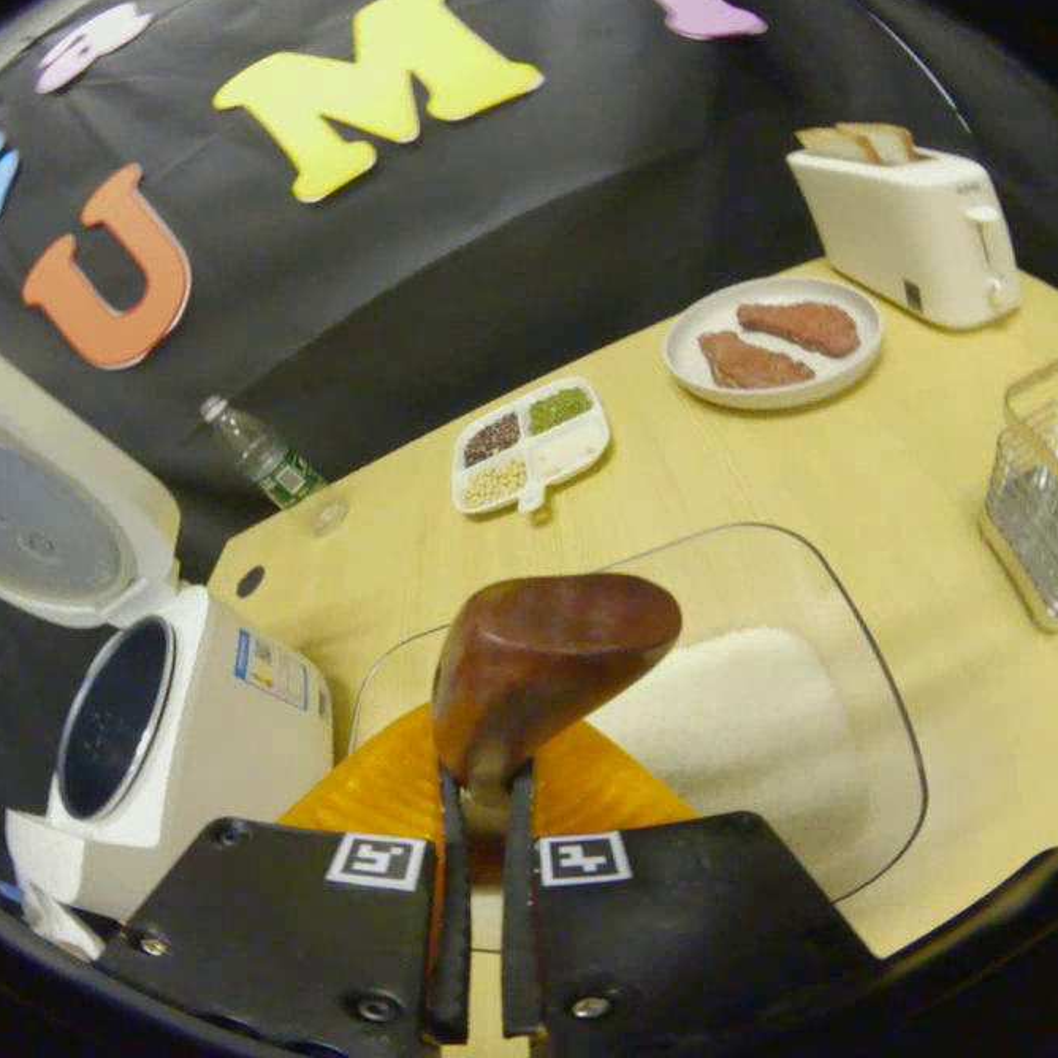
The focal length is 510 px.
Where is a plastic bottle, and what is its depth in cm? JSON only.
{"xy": [274, 466], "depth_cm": 55.0}
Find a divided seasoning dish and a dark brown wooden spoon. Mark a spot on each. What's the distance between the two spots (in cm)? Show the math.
Divided seasoning dish: at (528, 445), depth ≈ 49.8 cm
Dark brown wooden spoon: at (556, 635), depth ≈ 6.6 cm
Offset in the image plane ≈ 8.9 cm
Depth offset = 49.8 - 6.6 = 43.2 cm
Distance = √(offset in the image plane² + depth offset²) = √(8.9² + 43.2²) = 44.1 cm
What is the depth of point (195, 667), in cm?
23.3
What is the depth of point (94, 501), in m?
0.241
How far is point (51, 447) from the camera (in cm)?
21.3
